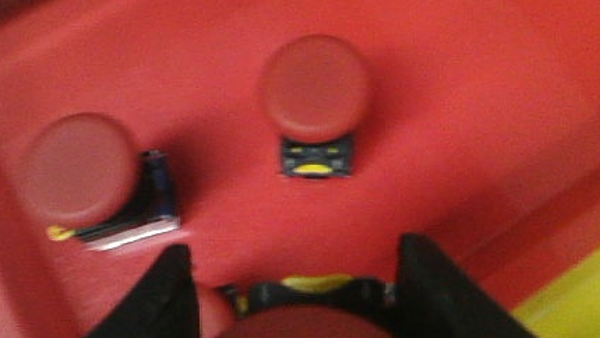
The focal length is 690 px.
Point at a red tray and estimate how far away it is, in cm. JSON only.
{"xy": [537, 3], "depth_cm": 31.9}
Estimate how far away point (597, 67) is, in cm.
30.7
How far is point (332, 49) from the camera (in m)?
0.239
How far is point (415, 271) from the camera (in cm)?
9.9
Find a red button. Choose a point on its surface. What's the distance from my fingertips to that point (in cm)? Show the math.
Where the fingertips would meet: pixel (307, 293), depth ≈ 11.7 cm
Red button: pixel (314, 87), depth ≈ 23.5 cm
Ahead = object depth − fingertip depth = 23.5 − 11.7 = 11.8 cm
Right of the fingertips ≈ 0.5 cm
Down from the fingertips ≈ -3.8 cm
Distance = √(ahead² + right² + down²) = √(11.8² + 0.5² + (-3.8)²) = 12.4 cm
